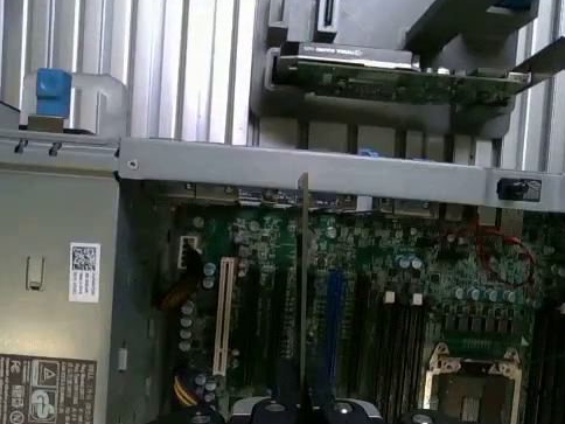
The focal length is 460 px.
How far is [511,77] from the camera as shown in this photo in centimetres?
29.9

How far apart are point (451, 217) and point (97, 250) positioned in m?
0.253

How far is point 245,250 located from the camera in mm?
345

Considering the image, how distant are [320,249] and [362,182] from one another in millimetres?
156

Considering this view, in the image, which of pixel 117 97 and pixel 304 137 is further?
pixel 304 137

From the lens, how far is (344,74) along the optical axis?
30.4 centimetres

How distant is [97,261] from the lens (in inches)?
7.64

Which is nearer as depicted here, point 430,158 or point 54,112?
point 54,112

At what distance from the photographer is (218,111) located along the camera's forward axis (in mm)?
363

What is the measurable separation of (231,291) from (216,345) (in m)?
0.041

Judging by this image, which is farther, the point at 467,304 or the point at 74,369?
the point at 467,304

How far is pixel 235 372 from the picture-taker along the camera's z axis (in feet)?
1.121

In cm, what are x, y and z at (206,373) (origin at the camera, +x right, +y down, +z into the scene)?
(-5.8, 12.2, 33.8)

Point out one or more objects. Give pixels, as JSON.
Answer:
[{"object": "ram", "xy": [305, 284]}]

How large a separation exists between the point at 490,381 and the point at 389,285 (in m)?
0.113

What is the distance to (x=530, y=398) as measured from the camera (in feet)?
1.179

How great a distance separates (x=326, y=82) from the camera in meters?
0.325

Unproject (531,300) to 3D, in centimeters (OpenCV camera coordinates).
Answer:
(19.4, 6.9, 36.1)
